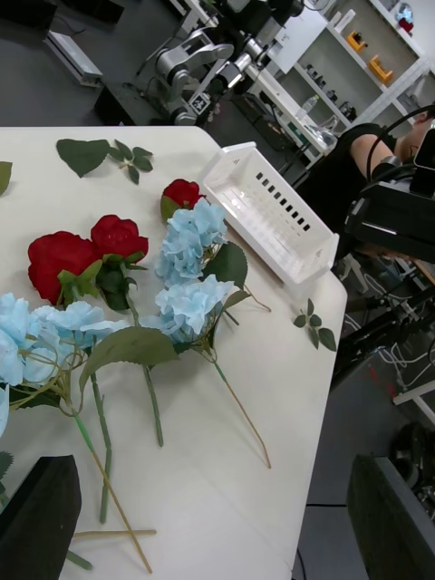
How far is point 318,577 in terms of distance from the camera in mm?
1431

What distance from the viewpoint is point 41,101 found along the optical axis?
2006 mm

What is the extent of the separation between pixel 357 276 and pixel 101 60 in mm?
3090

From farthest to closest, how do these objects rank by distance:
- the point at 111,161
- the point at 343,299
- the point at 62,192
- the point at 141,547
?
the point at 343,299 > the point at 111,161 > the point at 62,192 > the point at 141,547

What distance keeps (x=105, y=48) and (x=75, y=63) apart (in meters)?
0.913

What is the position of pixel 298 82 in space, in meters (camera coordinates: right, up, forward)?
(1.250, 3.143, 5.308)

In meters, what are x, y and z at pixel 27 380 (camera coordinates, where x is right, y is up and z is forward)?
(-0.150, -0.072, 0.282)

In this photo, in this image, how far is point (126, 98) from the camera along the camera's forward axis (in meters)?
2.291

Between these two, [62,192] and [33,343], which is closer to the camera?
[33,343]

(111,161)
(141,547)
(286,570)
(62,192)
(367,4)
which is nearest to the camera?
(141,547)

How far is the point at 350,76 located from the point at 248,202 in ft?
16.973

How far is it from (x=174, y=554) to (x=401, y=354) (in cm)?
351.6

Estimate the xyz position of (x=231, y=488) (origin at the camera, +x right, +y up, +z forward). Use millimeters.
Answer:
(20, -250, 443)

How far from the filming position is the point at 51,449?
33.8cm

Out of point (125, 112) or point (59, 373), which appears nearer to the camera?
point (59, 373)

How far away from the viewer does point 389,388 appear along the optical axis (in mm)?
2821

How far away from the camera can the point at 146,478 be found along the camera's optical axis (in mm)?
381

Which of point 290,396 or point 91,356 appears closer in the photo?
point 91,356

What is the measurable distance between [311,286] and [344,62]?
534.2 cm

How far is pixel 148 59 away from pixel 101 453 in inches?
152.52

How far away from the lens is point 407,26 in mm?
4390

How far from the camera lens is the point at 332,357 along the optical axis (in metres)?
0.827

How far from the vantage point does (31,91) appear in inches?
78.81
